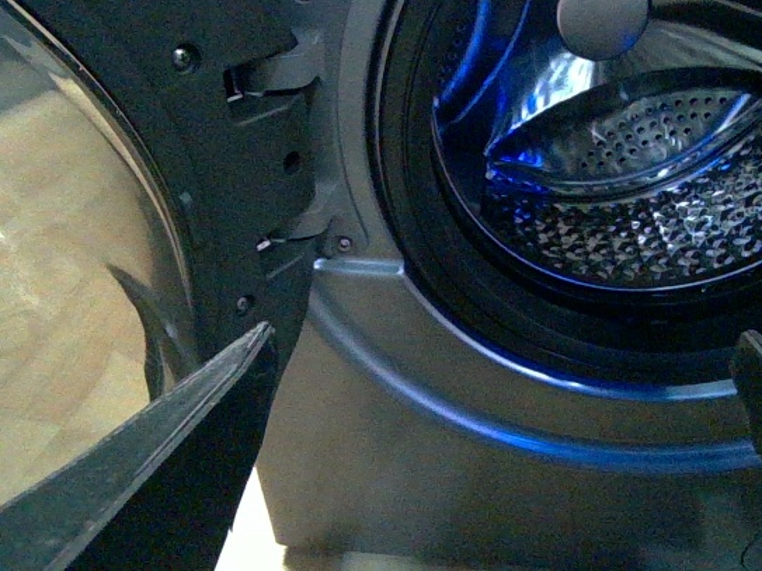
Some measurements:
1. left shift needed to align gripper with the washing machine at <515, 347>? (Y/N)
N
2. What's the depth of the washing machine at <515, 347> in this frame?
Depth: 39.7 centimetres.
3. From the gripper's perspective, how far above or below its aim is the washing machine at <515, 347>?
19.6 centimetres down relative to the gripper axis.
